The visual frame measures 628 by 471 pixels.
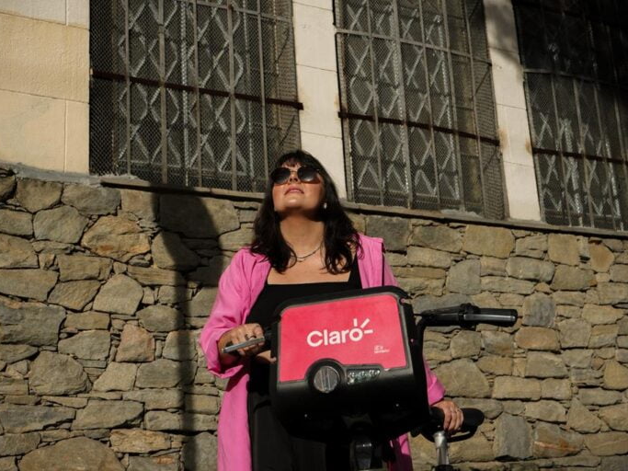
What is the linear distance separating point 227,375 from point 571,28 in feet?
20.1

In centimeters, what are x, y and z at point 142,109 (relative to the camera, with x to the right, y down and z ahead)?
(-107, -79, 567)

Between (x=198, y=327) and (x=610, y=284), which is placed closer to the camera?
(x=198, y=327)

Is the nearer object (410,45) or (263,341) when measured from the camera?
(263,341)

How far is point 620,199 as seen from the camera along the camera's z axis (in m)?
7.53

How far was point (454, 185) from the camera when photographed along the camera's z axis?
6742mm

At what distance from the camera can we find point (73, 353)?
499 centimetres

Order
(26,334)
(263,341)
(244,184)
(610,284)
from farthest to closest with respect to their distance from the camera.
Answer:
(610,284) > (244,184) > (26,334) > (263,341)

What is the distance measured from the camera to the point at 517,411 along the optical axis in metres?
6.29

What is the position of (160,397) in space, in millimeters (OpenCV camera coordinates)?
(-874, 924, 5143)

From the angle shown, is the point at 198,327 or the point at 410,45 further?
the point at 410,45

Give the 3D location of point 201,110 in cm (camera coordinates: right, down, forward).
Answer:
(-73, -81, 588)

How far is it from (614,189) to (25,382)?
5.00 meters

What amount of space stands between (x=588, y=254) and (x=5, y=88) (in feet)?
14.5

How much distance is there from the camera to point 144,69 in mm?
5758

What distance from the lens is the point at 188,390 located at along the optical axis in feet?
17.2

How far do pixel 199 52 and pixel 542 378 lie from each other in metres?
3.30

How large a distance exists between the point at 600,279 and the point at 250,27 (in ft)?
10.8

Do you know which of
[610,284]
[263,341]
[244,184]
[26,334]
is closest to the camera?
[263,341]

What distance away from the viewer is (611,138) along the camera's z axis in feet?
25.1

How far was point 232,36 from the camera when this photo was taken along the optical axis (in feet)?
20.2

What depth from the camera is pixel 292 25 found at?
633 centimetres

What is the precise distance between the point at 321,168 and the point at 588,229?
457 cm
